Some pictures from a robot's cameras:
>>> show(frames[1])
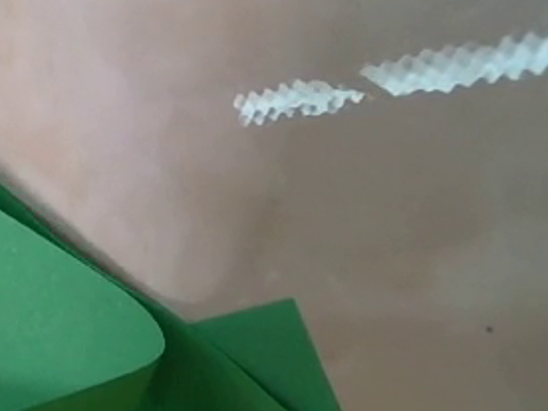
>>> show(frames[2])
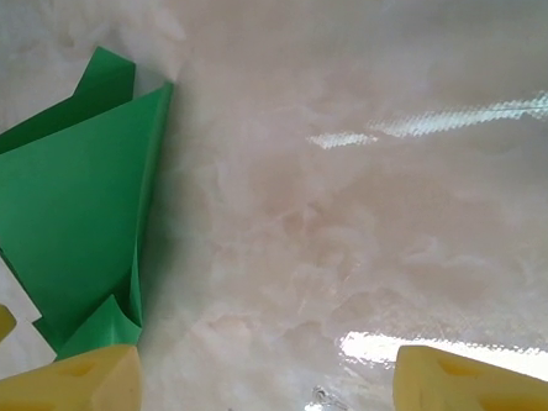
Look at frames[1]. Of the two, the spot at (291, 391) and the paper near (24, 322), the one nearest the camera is the spot at (291, 391).
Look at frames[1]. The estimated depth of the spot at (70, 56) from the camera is 91 mm.
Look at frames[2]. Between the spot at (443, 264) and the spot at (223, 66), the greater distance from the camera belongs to the spot at (223, 66).
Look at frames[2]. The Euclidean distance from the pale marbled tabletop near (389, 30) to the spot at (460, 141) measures 36 mm.
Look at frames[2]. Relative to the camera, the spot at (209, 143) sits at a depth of 182 mm.
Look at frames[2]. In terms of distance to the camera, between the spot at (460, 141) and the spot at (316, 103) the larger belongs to the spot at (316, 103).
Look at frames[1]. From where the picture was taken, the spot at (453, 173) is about 68 mm away.
